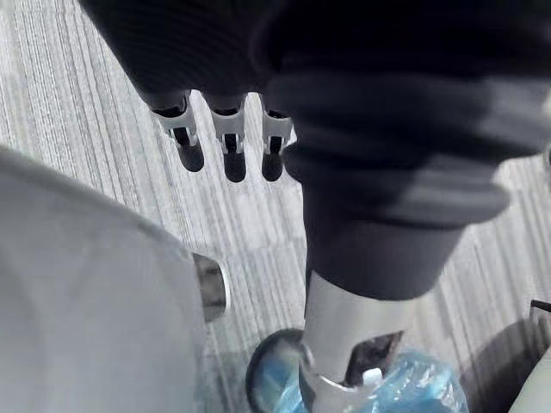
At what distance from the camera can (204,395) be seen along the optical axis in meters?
0.44

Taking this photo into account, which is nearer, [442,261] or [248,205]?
[442,261]

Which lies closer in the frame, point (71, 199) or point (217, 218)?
point (71, 199)

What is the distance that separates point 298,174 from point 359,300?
0.121 feet

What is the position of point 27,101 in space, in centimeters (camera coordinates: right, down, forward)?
(-38.6, -17.0, 39.5)

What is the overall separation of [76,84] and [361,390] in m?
0.56

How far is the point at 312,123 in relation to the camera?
0.06 meters

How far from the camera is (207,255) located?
47.4cm

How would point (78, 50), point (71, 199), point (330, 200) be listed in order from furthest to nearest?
point (78, 50)
point (71, 199)
point (330, 200)

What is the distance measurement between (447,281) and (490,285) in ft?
0.66

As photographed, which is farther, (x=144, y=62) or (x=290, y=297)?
(x=290, y=297)

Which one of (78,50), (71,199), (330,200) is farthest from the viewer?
(78,50)

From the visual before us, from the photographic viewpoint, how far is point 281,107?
6.8cm

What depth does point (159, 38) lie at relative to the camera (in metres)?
0.06

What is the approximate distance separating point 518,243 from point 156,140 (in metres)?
1.14

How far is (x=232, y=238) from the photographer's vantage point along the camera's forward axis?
497 mm

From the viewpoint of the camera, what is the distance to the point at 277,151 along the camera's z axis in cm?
16.2

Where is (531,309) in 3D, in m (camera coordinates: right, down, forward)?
(0.843, 0.321, 0.876)

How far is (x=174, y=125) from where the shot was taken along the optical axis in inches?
5.27

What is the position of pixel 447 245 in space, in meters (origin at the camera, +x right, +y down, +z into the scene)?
(0.042, 0.008, 0.066)

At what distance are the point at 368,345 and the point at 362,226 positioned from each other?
0.132ft

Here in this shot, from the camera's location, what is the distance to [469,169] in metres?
0.06

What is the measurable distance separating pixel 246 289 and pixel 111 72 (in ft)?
1.46
